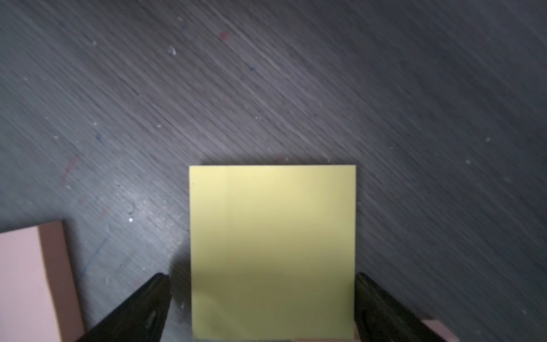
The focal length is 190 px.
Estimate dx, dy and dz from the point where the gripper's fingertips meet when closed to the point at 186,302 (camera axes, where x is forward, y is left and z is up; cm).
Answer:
(0.5, 4.2, -1.3)

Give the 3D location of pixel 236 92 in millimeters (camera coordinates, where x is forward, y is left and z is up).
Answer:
(96, 14, 37)

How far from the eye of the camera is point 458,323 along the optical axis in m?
0.10

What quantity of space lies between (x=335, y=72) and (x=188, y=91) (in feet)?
0.24

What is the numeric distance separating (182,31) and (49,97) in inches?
2.96

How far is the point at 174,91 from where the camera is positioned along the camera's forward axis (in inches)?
3.81

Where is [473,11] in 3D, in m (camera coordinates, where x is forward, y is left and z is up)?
(0.094, -0.102, 0.073)

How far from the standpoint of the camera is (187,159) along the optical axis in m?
0.10

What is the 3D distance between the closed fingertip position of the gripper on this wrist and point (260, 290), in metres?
0.009

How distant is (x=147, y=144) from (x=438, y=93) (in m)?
0.15

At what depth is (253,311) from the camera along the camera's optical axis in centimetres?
8.7

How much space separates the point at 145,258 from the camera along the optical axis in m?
0.10

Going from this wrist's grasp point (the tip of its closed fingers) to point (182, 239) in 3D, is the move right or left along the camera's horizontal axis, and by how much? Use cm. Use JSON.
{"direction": "left", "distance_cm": 4.3}

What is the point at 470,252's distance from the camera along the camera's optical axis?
9.6 cm

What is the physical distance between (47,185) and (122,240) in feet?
0.16

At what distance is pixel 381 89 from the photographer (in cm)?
9.5

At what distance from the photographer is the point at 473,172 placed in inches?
3.76

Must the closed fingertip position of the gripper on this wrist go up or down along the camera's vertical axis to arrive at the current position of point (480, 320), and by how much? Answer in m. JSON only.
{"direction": "down", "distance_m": 0.019}

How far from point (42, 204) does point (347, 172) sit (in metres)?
0.15

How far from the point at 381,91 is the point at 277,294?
10.4 cm

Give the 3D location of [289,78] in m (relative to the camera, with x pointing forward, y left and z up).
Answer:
(0.096, -0.012, 0.044)

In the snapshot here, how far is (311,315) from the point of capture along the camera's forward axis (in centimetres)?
8.7
